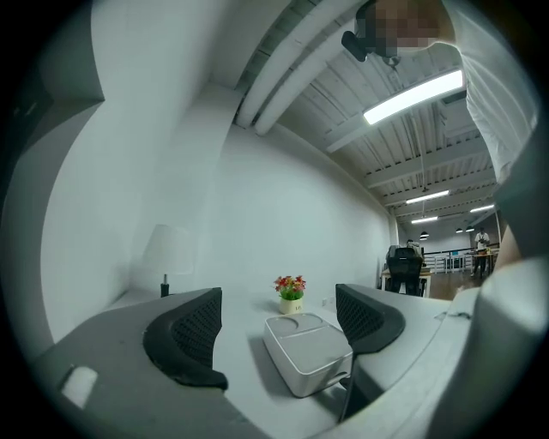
Along the camera's viewing axis, the surface at 363,189 is 2.57 metres out.
The camera depth at the surface at 317,319 is 0.38 metres.
The additional distance from the camera to the surface at 340,171, beyond the surface at 223,243, is 1.15 metres.
The surface at 334,279 lies at roughly 1.64 metres from the camera.
